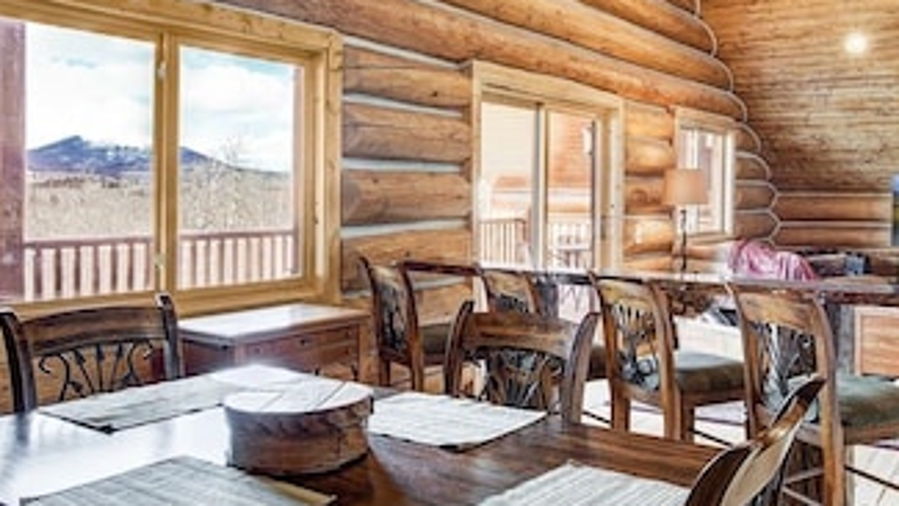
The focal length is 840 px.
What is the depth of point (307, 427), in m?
1.461
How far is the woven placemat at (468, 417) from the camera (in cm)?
179.8
